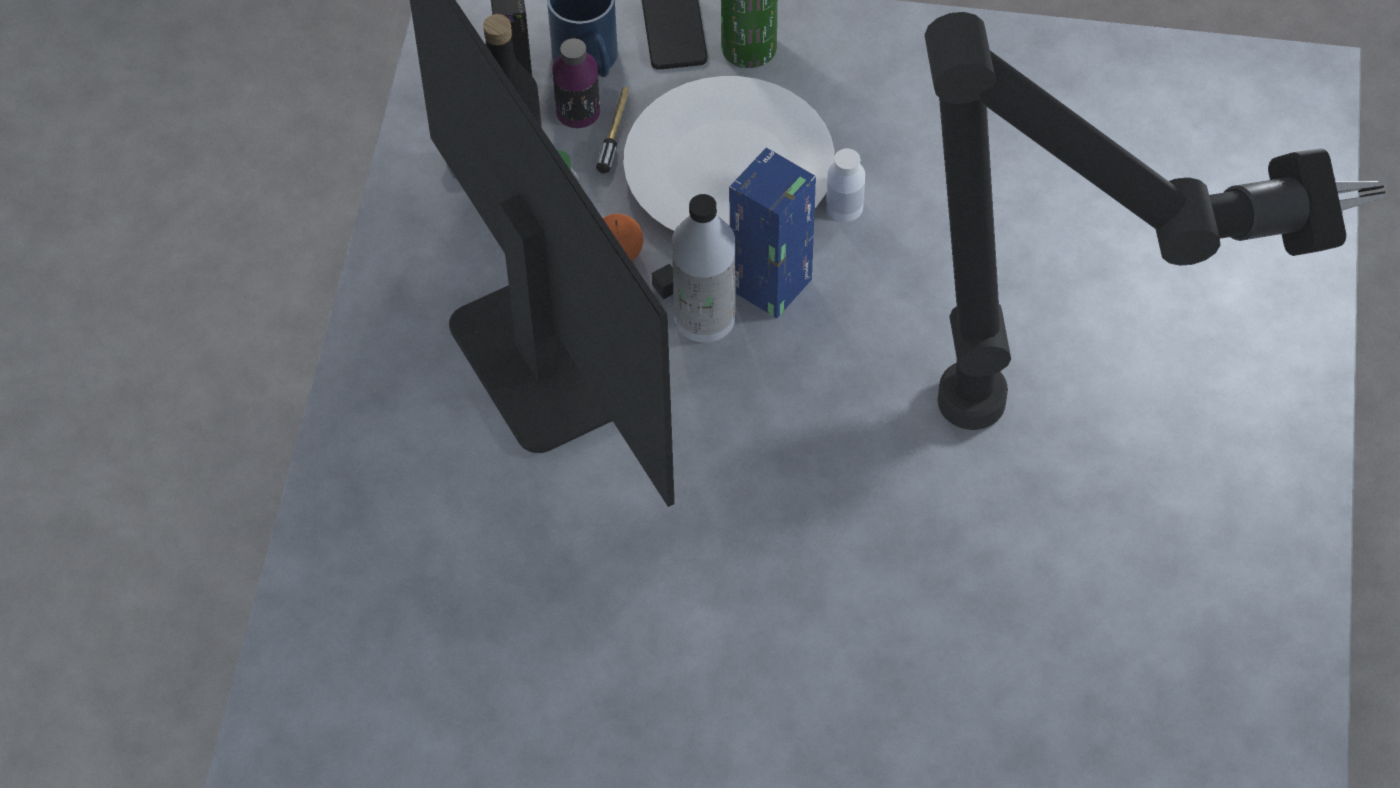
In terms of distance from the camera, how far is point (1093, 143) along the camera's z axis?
257.1 cm

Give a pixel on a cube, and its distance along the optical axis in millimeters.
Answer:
(663, 281), 3120 millimeters

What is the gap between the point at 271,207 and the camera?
421.7 centimetres

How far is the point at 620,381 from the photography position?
2.831 metres

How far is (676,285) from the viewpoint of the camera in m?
3.041

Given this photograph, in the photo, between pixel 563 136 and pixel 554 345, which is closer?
pixel 554 345

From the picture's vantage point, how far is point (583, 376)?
3067 mm

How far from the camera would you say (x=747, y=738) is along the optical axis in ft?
9.286

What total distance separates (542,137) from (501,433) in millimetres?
454

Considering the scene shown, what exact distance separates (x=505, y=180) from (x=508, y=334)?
0.249 meters

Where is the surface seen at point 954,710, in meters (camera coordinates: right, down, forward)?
(0.266, 0.331, 2.845)

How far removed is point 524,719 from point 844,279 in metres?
0.662

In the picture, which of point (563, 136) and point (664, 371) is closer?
point (664, 371)

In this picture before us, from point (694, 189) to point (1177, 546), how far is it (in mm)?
716

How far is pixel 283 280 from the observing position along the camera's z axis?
4.141 metres

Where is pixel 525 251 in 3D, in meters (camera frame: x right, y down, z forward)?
(-0.183, -0.150, 2.856)

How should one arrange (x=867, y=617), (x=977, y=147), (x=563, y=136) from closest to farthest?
(x=977, y=147) < (x=867, y=617) < (x=563, y=136)

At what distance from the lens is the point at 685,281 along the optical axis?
3.014m
